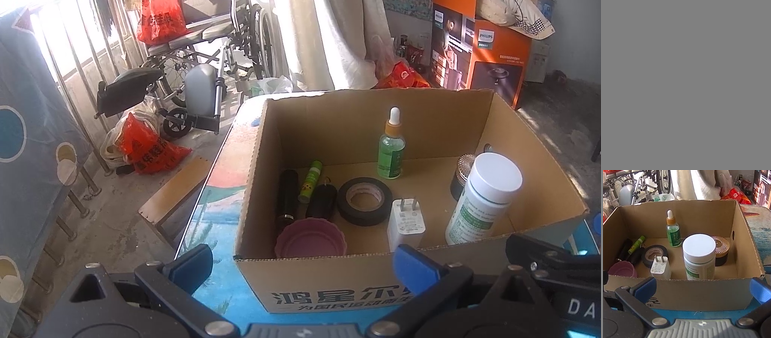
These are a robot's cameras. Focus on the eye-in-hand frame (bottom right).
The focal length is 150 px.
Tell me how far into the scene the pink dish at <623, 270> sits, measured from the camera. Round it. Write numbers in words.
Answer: Thirteen inches.
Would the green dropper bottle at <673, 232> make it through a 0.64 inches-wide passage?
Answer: No.
